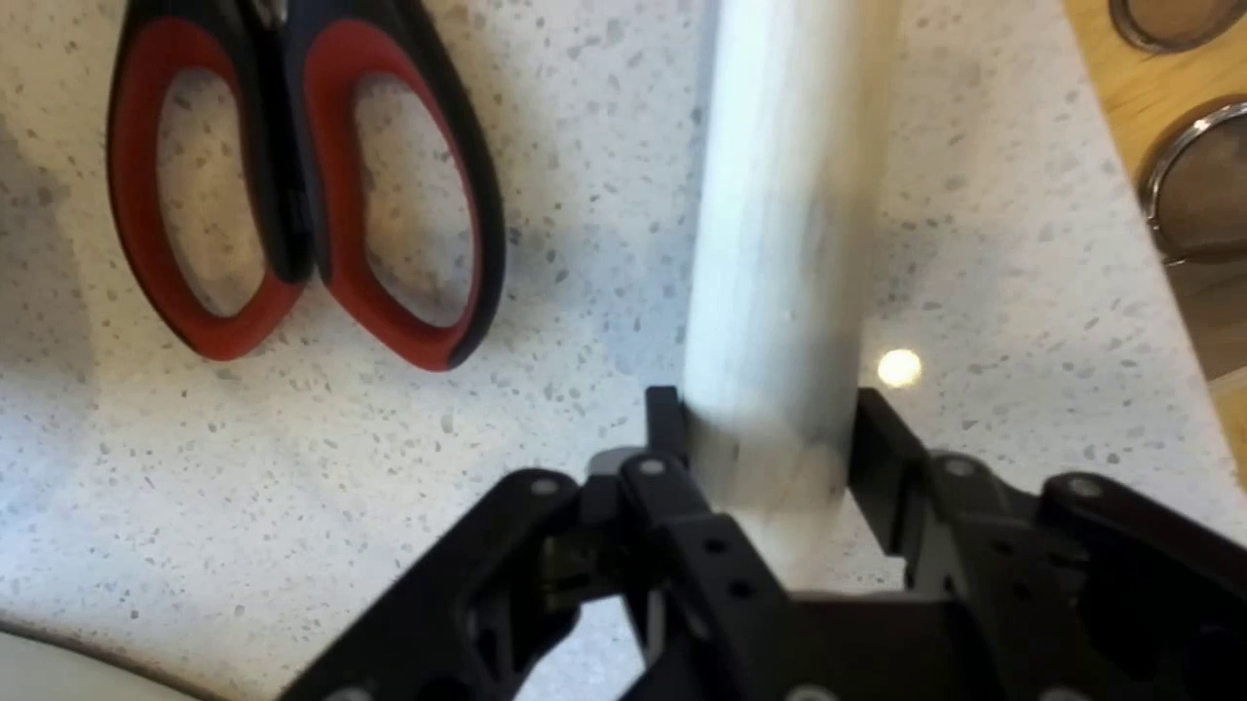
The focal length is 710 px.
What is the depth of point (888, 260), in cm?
17.1
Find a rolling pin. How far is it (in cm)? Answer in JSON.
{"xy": [803, 50], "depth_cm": 12.4}
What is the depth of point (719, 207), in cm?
13.9
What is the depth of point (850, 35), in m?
0.123
